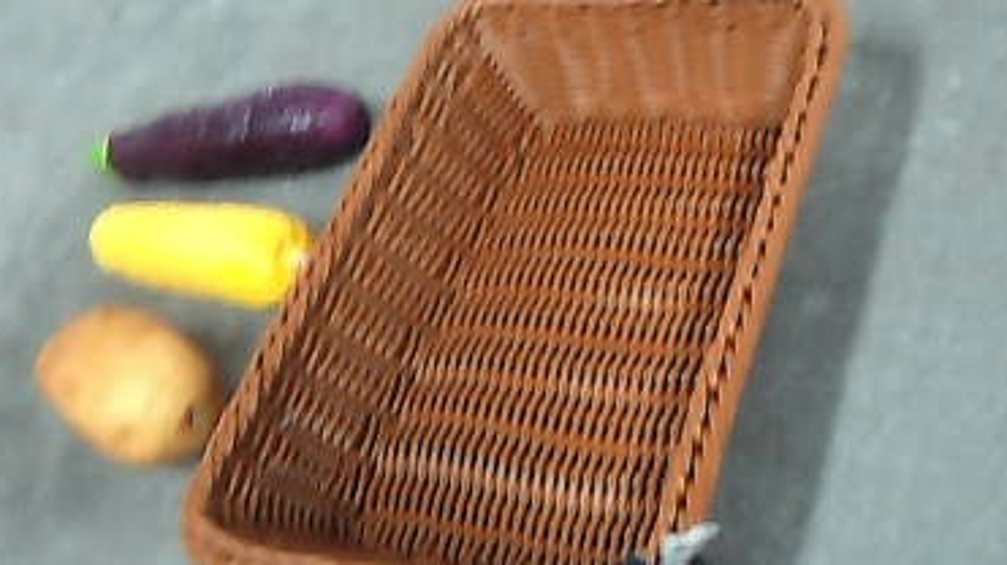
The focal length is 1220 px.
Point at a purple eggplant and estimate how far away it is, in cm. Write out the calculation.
Position in the image: (286, 129)
Endpoints: (229, 100), (235, 176)
Apparent size = sqrt((235 - 229)^2 + (176 - 100)^2) = 76 px
True size: about 3.7 cm
Depth = focal length * true size / apparent size = 1220 * 3.7 / 76 = 59.4 cm
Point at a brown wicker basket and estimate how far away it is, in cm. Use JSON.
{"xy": [484, 403], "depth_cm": 49.7}
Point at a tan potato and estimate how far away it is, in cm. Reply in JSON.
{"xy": [123, 376], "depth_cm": 50.0}
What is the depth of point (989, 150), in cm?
50.1
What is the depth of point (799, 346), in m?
0.476
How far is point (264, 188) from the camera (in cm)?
61.2
